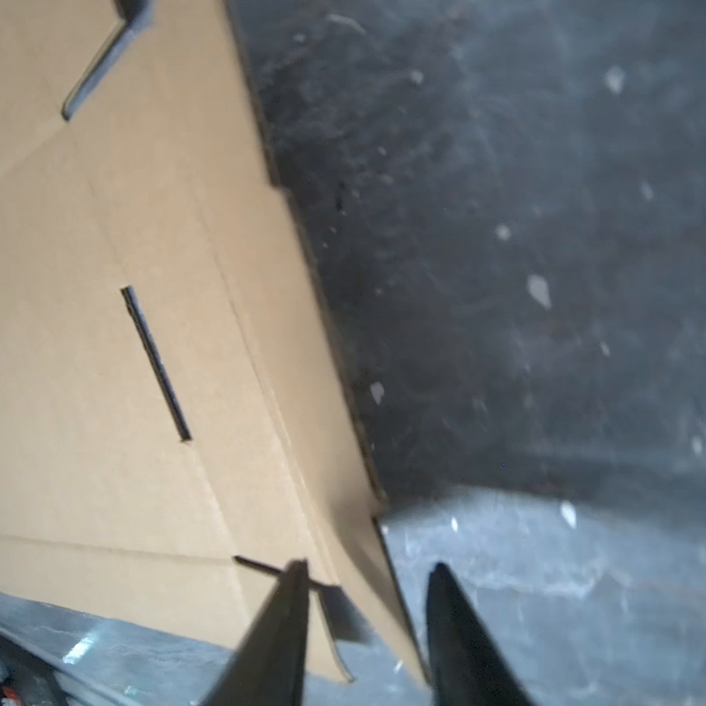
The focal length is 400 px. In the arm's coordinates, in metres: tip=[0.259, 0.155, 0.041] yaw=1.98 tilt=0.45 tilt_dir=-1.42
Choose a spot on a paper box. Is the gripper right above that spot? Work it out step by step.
Paper box: at (41, 307)
Where the gripper would land: (410, 491)
Offset right in the picture ≈ -0.152 m
Offset up in the picture ≈ 0.041 m
Picture right, in the arm's axes = (cos(yaw), sin(yaw)) = (cos(1.98), sin(1.98)) = (-0.398, 0.917)
Picture up, in the arm's axes = (-sin(yaw), cos(yaw)) = (-0.917, -0.398)
Move = offset right × picture right + offset up × picture up = -0.152 × (-0.398, 0.917) + 0.041 × (-0.917, -0.398) = (0.023, -0.156) m
New position = tip + move = (0.259, 0.155) + (0.023, -0.156) = (0.282, -0.001) m
Distance to move = √(0.023² + (-0.156)²) = 0.158 m
Lined up (within 0.02 m)? 0.158 ≥ 0.02, so no
